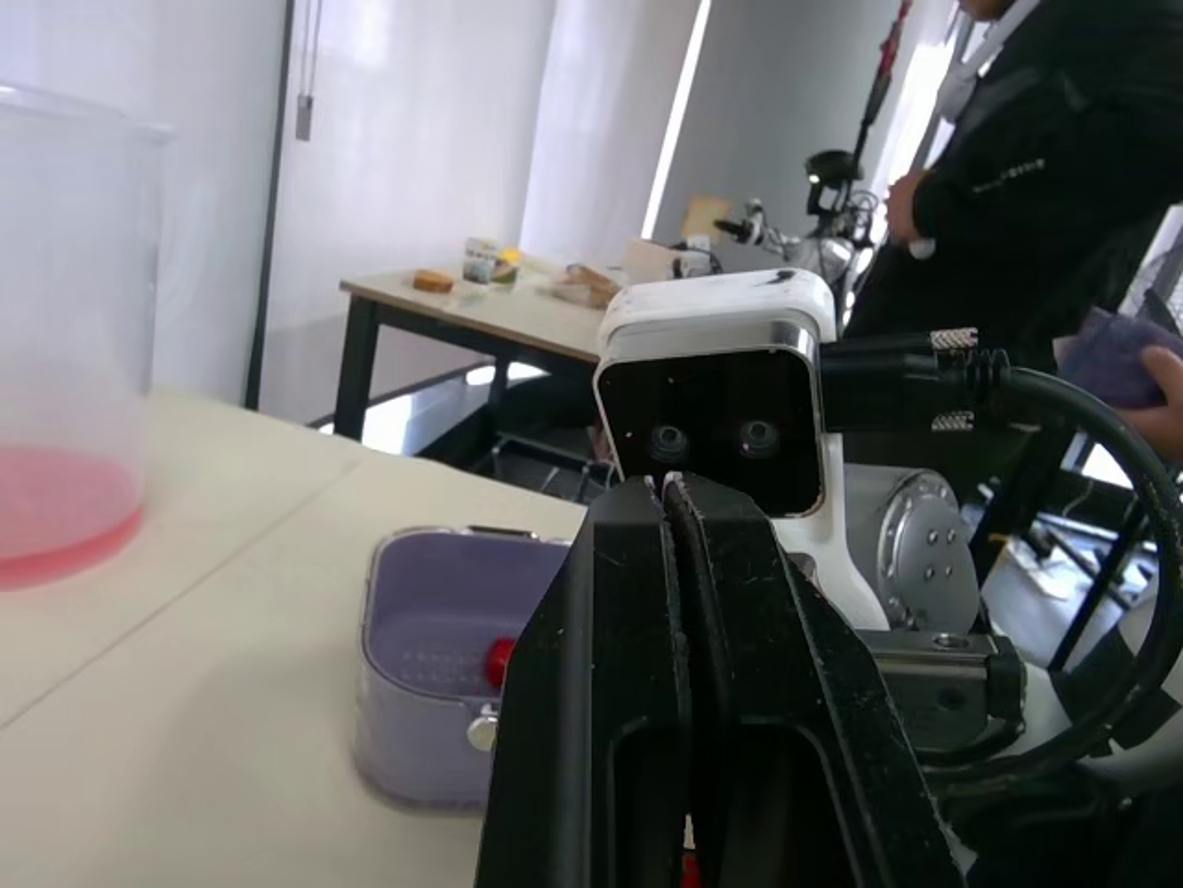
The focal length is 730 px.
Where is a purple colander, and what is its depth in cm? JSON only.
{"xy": [427, 650], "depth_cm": 39.1}
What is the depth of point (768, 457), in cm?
14.5
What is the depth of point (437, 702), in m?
0.31
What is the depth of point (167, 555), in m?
0.47
